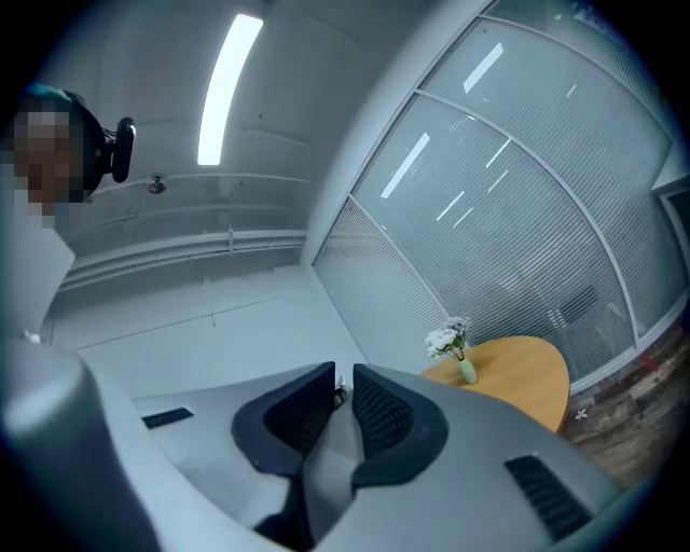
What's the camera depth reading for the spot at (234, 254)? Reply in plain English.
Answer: The camera's distance to the spot at (234, 254) comes out to 1.98 meters.
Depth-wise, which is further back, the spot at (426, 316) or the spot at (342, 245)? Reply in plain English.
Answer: Comparing the spot at (426, 316) with the spot at (342, 245), the object at greater depth is the spot at (342, 245).
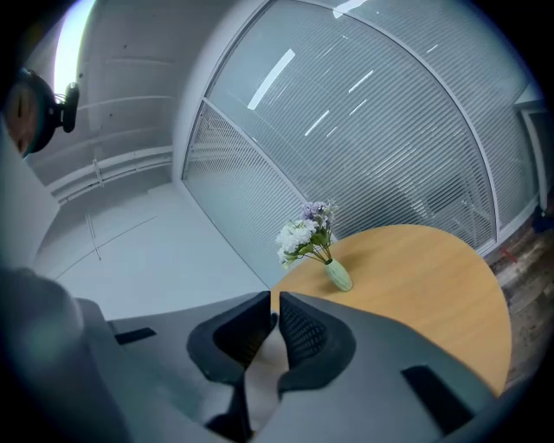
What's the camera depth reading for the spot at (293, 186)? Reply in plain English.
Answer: The camera's distance to the spot at (293, 186) comes out to 0.80 meters.
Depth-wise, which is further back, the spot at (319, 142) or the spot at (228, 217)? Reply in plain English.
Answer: Comparing the spot at (319, 142) with the spot at (228, 217), the object at greater depth is the spot at (228, 217).
